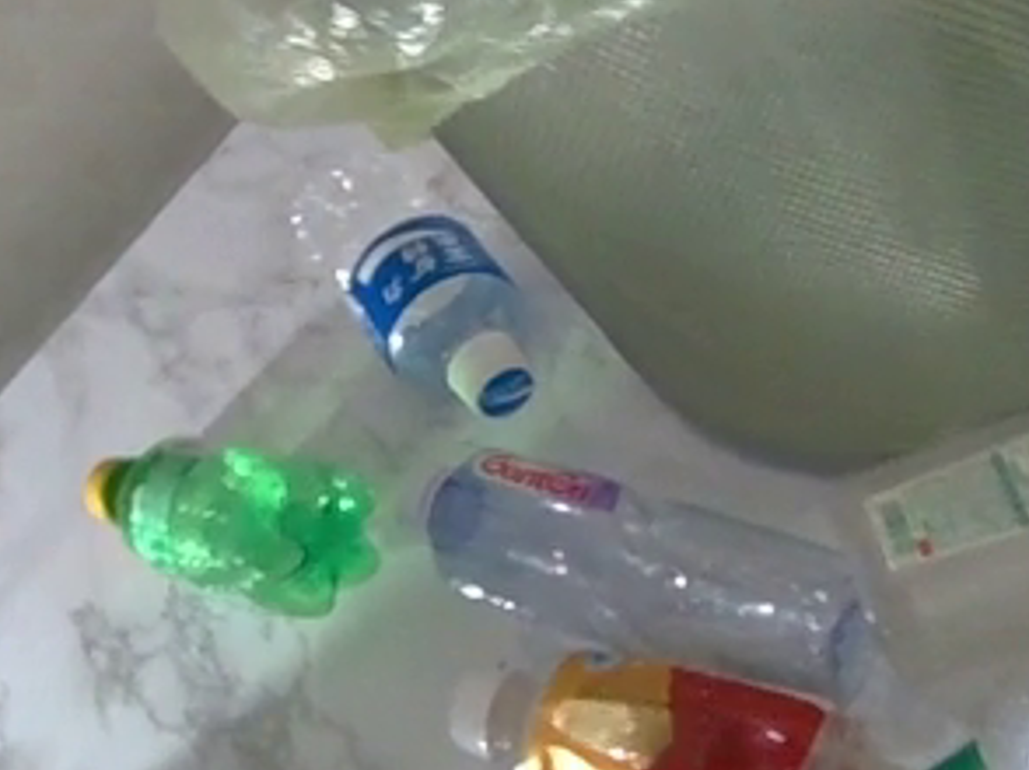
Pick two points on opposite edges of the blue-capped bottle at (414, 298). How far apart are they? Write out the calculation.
True size ≈ 6.0 cm
Opposite edges: (370, 331), (486, 247)
Size in the image = √((486 - 370)² + (331 - 247)²) = 143 px
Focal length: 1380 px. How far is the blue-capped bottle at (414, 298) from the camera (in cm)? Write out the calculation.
Distance from the camera = focal length × true size / size in the image = 1380 × 6.0 / 143 = 57.9 cm
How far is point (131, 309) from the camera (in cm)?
74.7
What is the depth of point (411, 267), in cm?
57.1
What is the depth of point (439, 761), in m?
0.51
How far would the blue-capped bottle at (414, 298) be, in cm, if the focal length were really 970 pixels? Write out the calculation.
Distance from the camera = focal length × true size / size in the image = 970 × 6.0 / 143 = 40.7 cm
